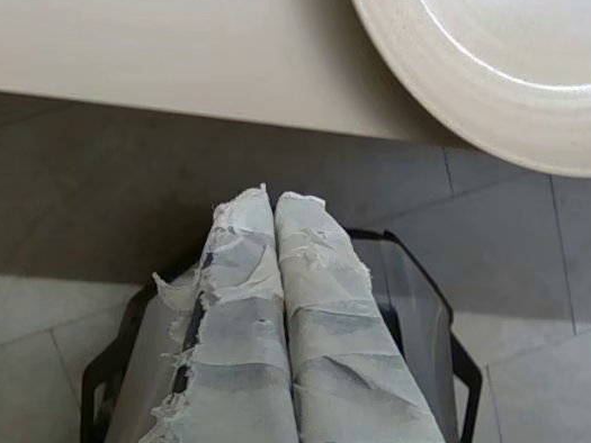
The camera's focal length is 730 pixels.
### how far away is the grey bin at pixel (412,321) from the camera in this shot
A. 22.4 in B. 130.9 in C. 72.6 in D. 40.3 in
D

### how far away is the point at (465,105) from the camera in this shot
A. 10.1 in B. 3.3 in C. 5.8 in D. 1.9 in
A

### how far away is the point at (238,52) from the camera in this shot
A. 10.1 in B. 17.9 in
A

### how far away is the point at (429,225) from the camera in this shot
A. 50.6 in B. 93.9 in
A

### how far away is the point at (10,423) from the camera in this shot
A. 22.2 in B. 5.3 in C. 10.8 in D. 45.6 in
D

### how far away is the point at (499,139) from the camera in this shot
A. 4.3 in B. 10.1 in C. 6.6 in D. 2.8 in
B

